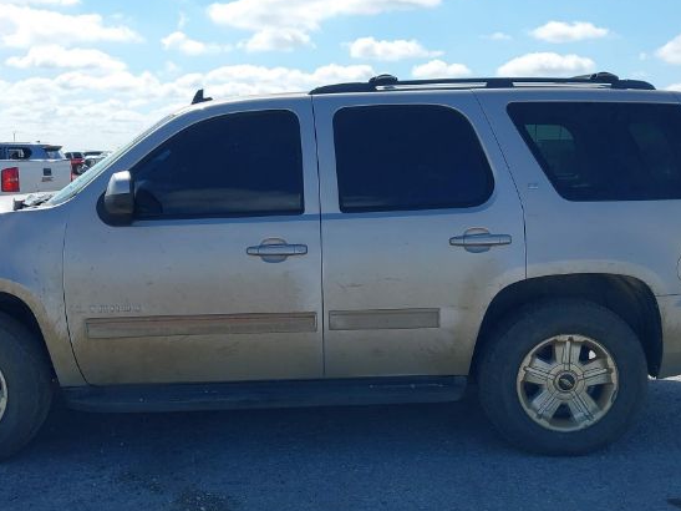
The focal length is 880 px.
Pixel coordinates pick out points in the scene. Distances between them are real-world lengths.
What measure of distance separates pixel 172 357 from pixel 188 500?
2.61ft

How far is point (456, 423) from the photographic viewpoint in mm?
5411

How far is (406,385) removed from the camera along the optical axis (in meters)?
4.81

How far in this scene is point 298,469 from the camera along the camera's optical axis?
465 centimetres

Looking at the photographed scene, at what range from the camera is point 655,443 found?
5.07m

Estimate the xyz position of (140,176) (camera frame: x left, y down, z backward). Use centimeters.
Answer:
(108, -42, -475)

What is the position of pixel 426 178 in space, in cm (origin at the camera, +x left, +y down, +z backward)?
(-46, -41, -481)

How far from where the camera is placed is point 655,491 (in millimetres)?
4359

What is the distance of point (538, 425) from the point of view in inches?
189

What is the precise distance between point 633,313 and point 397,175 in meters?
1.58

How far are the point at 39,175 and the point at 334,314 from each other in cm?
1180

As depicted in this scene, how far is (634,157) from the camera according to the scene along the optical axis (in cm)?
496

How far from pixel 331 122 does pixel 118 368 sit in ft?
5.75

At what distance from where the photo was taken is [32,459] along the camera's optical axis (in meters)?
4.78

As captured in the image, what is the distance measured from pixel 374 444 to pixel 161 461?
47.4 inches

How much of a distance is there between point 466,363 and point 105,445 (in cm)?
211

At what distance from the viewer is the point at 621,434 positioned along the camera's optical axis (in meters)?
4.86

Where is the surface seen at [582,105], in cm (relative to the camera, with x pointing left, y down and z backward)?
(-135, -84, -503)
